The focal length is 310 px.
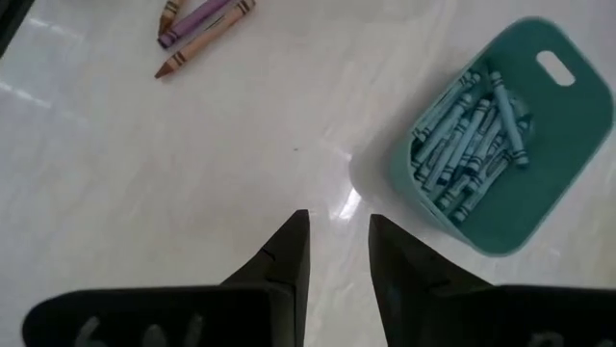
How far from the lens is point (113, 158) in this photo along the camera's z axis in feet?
0.699

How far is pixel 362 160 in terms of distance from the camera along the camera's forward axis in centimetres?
24.7

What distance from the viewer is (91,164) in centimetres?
21.0

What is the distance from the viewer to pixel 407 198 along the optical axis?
23.6 cm

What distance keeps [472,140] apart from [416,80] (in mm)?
68

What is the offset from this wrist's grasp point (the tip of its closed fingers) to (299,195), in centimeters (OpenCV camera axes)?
(-2.0, -0.4, 12.7)

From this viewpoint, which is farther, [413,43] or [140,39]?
[413,43]

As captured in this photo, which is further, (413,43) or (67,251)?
(413,43)

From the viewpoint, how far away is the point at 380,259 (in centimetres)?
8.7

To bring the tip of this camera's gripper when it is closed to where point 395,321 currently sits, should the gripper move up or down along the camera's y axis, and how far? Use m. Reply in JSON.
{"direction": "down", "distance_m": 0.018}

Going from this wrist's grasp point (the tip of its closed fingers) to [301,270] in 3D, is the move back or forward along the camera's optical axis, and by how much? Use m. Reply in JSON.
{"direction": "back", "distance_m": 0.038}

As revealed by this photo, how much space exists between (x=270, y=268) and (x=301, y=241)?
0.052ft

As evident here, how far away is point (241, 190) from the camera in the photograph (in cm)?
22.8

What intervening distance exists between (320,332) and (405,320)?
18.1cm

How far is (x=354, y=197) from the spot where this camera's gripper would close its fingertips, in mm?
137

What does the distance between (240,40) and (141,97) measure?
0.084 m

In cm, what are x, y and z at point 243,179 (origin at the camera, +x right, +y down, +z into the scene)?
(-5.1, 0.3, 22.9)

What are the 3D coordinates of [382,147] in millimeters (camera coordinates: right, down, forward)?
(58, -23, 251)

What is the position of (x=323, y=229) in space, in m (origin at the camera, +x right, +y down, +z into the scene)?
(0.009, 0.042, 0.237)

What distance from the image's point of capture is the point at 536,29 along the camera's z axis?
0.719ft

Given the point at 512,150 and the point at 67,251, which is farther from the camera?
the point at 512,150

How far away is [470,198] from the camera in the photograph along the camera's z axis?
0.821ft

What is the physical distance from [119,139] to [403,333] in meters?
0.220

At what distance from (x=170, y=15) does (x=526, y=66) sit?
27.5cm

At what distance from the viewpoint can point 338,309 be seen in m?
0.235
